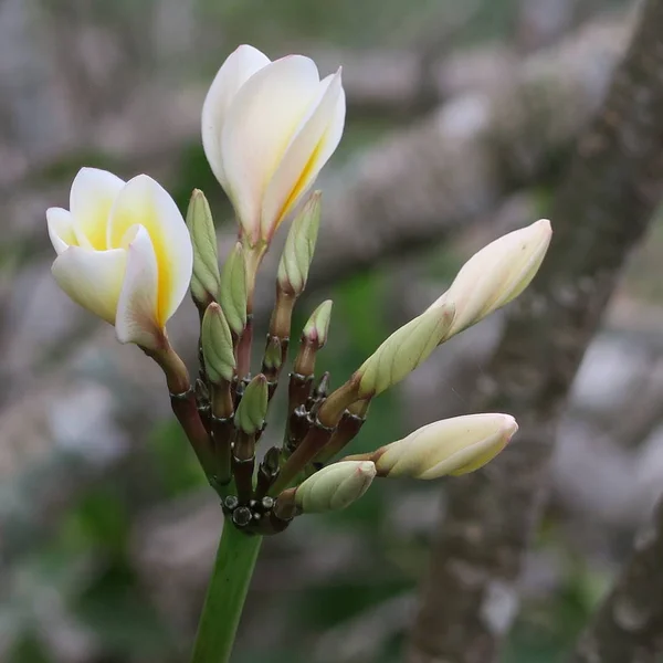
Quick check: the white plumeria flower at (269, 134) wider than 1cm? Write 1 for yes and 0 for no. 1
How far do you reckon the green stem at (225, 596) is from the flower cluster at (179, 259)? Close to 8.2cm.
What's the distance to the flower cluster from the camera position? Roughly 31.0cm from the viewpoint.
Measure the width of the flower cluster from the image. It measures about 9.5cm.
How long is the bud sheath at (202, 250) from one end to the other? It measures roughly 2.8cm.
